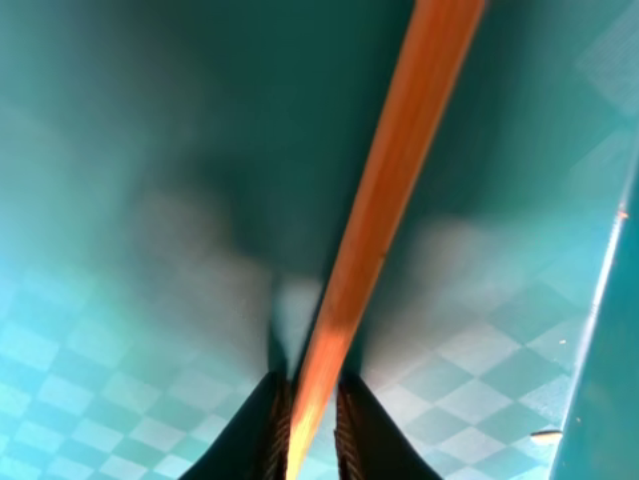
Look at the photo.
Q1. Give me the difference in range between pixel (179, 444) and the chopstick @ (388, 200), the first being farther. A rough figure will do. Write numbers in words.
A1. two inches

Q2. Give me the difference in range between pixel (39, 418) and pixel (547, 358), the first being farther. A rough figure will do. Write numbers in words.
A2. one inch

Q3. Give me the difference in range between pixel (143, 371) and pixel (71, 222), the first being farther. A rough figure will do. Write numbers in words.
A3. one inch

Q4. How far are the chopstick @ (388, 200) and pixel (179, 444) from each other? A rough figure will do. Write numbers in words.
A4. four inches

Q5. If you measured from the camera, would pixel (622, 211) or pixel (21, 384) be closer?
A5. pixel (622, 211)

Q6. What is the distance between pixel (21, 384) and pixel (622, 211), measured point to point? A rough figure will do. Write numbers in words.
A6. five inches

